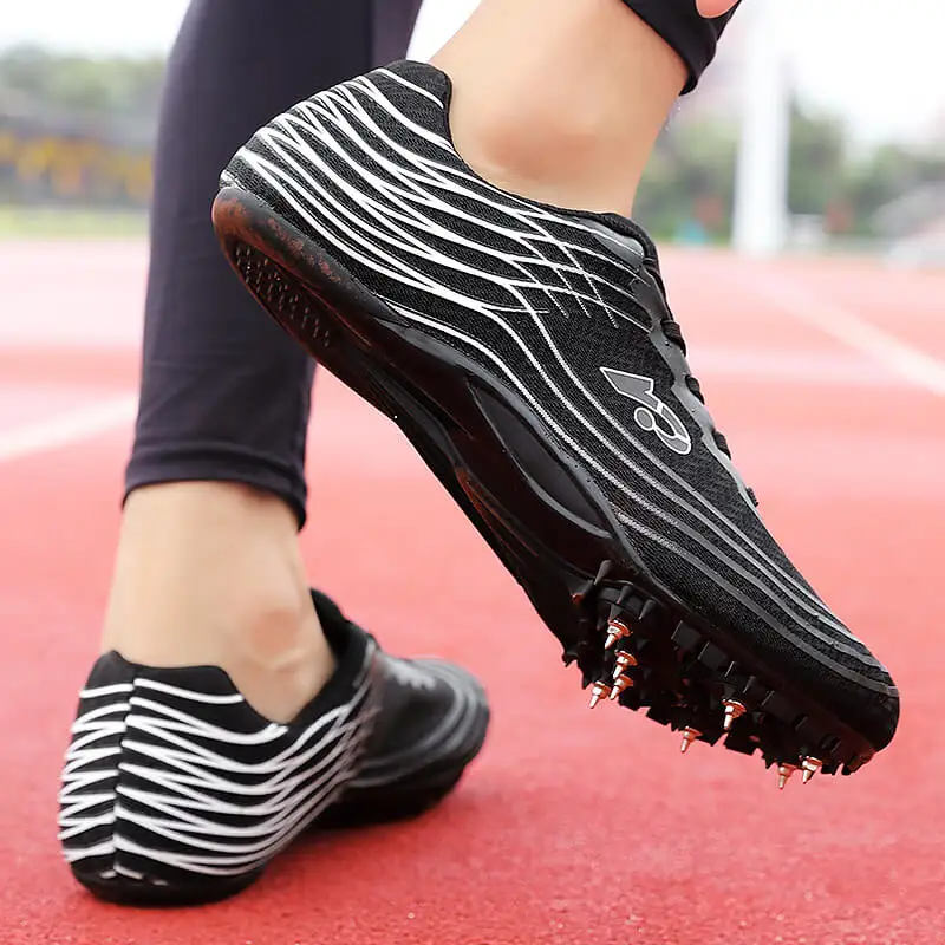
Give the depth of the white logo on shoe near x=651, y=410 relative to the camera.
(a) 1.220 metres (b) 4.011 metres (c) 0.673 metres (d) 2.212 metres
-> c
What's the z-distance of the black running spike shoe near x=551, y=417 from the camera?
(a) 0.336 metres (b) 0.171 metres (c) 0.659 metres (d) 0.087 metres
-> c
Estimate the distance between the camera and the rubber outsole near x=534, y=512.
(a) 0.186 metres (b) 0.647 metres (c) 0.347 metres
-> b
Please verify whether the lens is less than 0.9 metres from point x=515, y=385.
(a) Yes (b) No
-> a
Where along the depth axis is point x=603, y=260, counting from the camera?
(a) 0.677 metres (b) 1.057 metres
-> a
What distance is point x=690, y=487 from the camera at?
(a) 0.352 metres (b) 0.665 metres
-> b
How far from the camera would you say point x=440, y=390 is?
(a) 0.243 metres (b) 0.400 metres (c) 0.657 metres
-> c
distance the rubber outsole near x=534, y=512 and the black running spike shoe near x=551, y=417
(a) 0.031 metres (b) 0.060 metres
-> a
